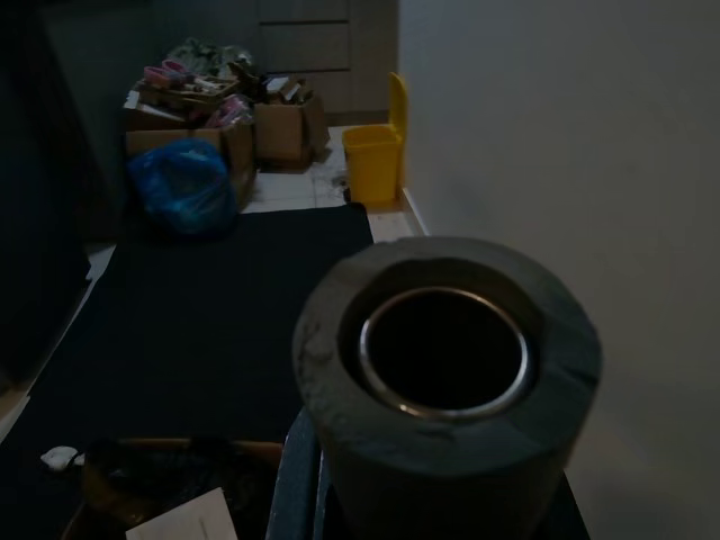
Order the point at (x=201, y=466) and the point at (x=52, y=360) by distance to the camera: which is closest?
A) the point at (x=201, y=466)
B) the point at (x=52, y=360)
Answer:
A) the point at (x=201, y=466)
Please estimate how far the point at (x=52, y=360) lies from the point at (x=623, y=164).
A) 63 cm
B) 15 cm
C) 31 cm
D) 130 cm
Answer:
D) 130 cm
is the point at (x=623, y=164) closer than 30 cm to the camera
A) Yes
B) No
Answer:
B) No
